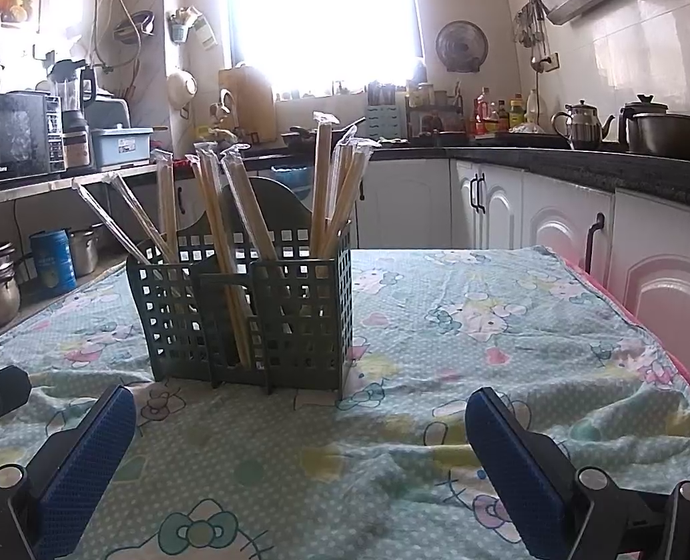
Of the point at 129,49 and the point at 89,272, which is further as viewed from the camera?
the point at 129,49

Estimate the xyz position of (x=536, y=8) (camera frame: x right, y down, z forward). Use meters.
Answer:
(0.989, -1.320, 1.530)

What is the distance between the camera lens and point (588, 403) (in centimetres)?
25.6

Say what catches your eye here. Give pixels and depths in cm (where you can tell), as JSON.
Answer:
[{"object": "kettle", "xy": [582, 124], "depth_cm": 94.3}, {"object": "cartoon-cat tablecloth", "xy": [472, 321], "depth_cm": 42.3}, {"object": "blue tin", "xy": [51, 261], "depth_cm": 101.3}, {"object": "blender", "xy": [75, 97], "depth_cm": 110.7}, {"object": "lidded pot", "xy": [672, 131]}, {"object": "microwave", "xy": [1, 141], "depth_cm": 77.5}]

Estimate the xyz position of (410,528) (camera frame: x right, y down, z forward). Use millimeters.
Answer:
(37, 127, 181)

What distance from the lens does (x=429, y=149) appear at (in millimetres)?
1652

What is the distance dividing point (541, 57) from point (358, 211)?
1.234 m

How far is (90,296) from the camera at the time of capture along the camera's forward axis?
1.821ft

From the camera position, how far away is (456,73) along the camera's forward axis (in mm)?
2013

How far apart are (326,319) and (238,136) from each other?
2.027 metres

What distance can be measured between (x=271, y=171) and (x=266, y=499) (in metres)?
1.623

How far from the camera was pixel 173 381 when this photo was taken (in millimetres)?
331

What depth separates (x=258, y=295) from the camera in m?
0.295

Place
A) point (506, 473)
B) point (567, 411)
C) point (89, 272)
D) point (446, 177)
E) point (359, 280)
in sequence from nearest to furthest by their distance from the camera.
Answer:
point (506, 473) < point (567, 411) < point (359, 280) < point (89, 272) < point (446, 177)

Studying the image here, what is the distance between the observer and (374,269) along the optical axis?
0.615 metres

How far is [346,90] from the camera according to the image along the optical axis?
84.20 inches

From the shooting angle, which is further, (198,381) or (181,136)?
(181,136)

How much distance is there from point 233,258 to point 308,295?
0.094 m
